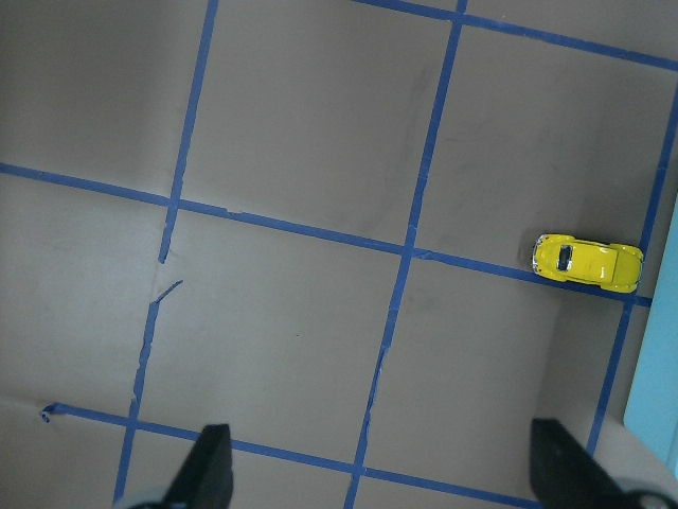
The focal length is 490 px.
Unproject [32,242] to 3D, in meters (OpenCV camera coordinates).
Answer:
(-0.327, -0.009, 0.509)

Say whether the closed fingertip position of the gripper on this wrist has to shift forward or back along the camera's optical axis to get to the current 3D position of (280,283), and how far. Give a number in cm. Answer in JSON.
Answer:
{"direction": "forward", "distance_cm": 35.4}

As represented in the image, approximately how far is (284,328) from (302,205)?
0.430 feet

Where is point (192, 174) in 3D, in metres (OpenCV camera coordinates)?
(-0.158, -0.079, 0.505)

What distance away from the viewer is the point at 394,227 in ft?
1.67

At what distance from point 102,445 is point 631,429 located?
1.837ft

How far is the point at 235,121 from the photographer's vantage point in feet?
1.65

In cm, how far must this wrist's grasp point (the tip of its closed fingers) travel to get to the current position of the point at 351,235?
35.9

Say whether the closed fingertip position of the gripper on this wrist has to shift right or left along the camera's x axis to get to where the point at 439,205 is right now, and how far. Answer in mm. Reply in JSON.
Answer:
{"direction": "right", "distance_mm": 86}

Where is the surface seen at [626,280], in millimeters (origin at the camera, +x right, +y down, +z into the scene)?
(277, 29, 482)

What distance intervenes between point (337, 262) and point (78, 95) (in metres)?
0.31

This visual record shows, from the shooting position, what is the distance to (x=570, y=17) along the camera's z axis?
1.623 feet

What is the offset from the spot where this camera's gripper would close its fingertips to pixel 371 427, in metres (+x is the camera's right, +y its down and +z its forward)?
(0.017, 0.130, 0.366)

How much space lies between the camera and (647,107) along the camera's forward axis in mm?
501

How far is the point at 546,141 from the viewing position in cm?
50.4

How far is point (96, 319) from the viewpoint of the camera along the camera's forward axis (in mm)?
516

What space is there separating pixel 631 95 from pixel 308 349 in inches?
16.73

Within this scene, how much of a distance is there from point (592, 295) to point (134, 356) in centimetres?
49.0

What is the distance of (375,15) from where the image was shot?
494 mm

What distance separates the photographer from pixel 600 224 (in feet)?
1.68

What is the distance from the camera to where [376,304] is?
1.692ft

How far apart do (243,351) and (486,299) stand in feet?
0.86
